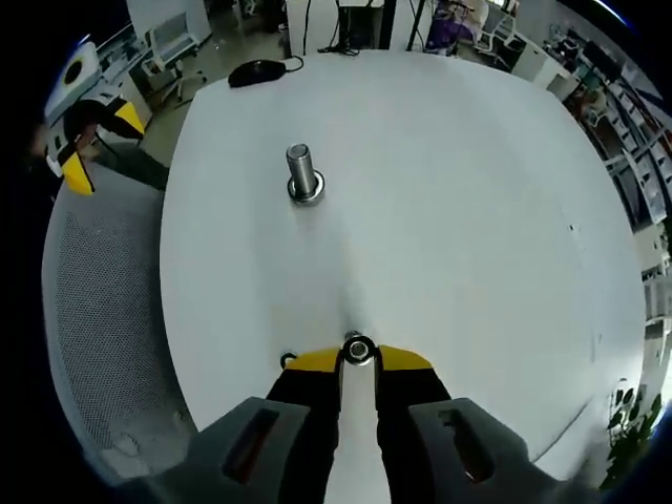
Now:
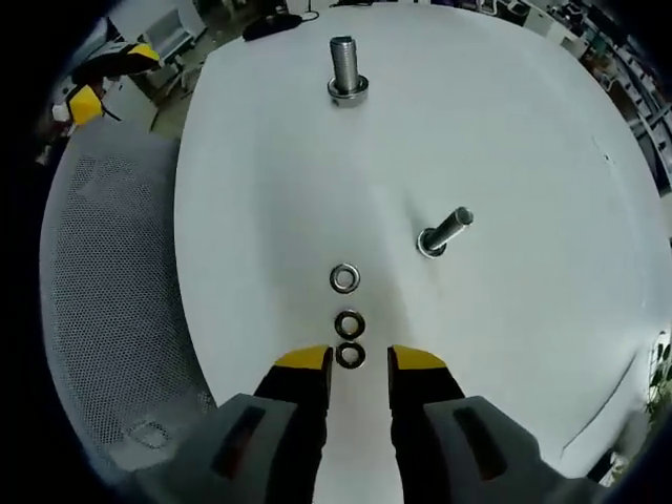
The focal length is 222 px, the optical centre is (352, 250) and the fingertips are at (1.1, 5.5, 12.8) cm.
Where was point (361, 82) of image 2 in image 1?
[319, 182]
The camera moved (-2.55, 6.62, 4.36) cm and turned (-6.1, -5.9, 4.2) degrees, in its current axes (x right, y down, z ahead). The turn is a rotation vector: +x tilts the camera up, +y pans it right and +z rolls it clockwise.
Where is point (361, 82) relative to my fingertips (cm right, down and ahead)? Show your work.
Match in image 1: (319, 182)
Lens distortion: too large to triangulate
Estimated depth ≈ 15.4 cm
Right of the camera ≈ 0.8 cm
Down from the camera ≈ -14.8 cm
From the fingertips = (right, down, depth) - fingertips = (0.8, -14.8, 15.4) - (1.1, 5.5, 12.8) = (-0.3, -20.3, 2.6) cm
If I closed now, would that point be between the fingertips? no
